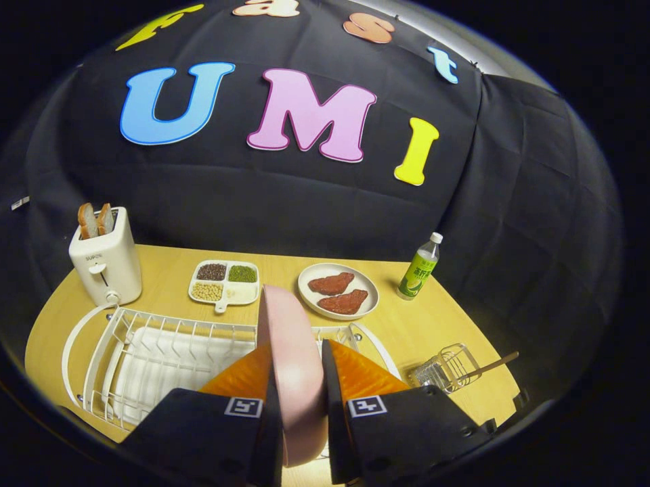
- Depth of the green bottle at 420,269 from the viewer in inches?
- Its depth is about 20.4 inches.
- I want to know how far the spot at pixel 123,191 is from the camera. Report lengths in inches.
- It's about 16.2 inches away.
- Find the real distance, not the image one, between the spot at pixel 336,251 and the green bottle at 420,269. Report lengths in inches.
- About 12.9 inches apart.
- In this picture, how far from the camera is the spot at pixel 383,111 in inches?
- Close to 22.5 inches.
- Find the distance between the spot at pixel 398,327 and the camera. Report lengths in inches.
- That's 17.8 inches.
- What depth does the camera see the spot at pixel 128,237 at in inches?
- I'd say 13.1 inches.
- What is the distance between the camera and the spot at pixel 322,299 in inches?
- 18.3 inches.
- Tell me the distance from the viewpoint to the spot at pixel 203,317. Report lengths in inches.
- Its depth is about 13.7 inches.
